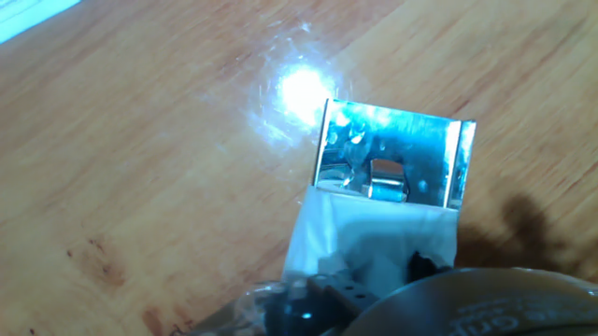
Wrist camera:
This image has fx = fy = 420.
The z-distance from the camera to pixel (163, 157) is 310 mm.
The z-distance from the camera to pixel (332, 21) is 303 mm.
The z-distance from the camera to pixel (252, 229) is 309 mm.
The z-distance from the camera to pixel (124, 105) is 310 mm.
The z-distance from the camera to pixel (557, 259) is 299 mm.
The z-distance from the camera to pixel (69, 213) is 314 mm.
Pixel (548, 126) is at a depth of 297 mm.
